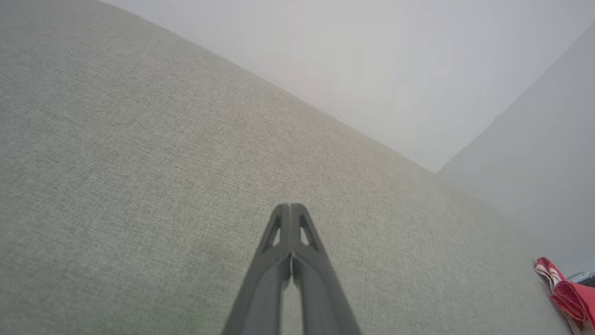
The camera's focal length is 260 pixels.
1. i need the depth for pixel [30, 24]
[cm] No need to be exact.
26 cm
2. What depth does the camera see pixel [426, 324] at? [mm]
226 mm
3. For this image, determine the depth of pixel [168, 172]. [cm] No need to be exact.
20 cm
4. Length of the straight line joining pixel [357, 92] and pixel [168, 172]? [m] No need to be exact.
0.55 m
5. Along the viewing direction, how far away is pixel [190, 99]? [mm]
284 mm
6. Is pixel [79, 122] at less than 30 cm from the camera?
yes
